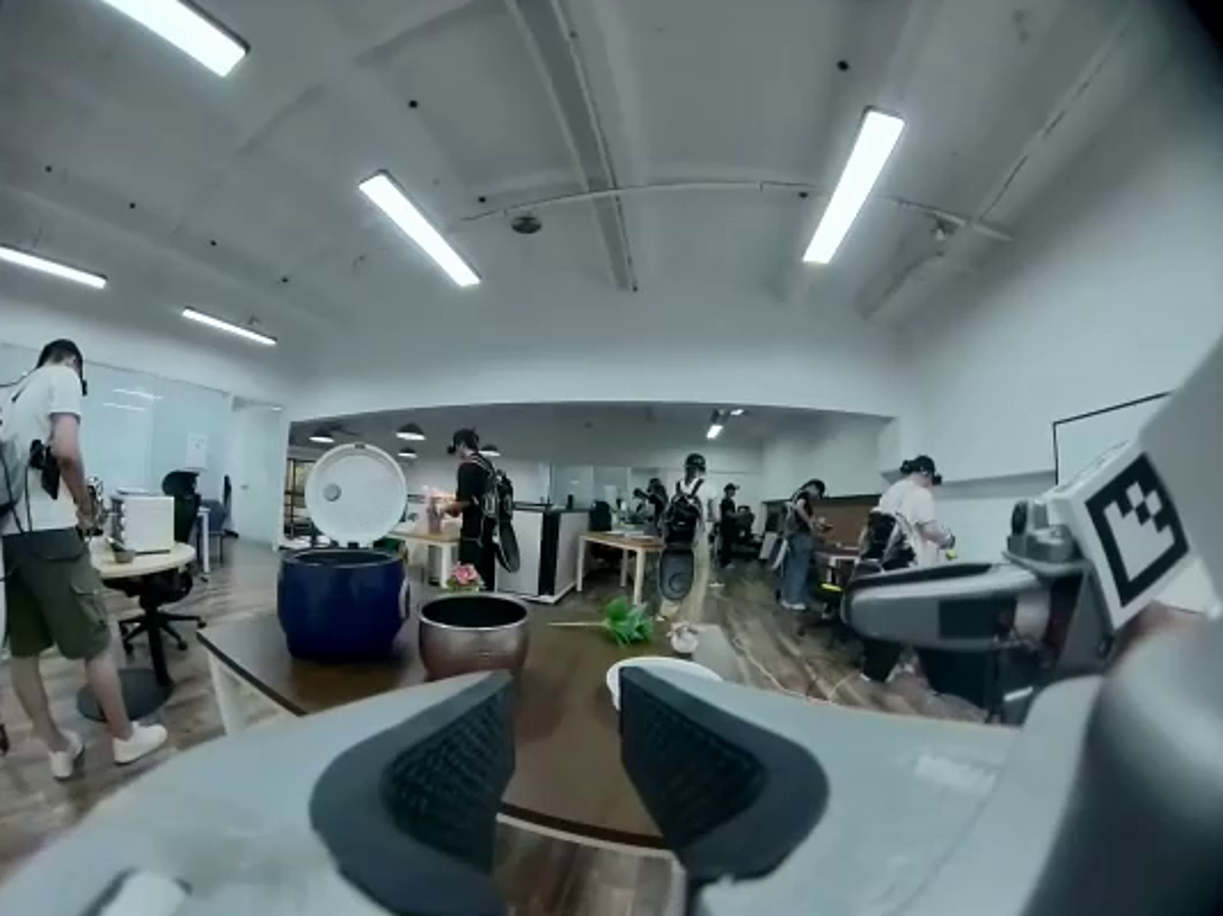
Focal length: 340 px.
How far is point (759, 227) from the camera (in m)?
2.194
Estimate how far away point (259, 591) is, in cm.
271.1
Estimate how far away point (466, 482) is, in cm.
263.2
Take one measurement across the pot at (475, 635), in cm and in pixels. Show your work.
Physical span ≈ 19.4 cm
Edge pixels: (417, 633), (527, 641)
Apparent span = √((527 - 417)² + (641 - 633)²) = 110 px
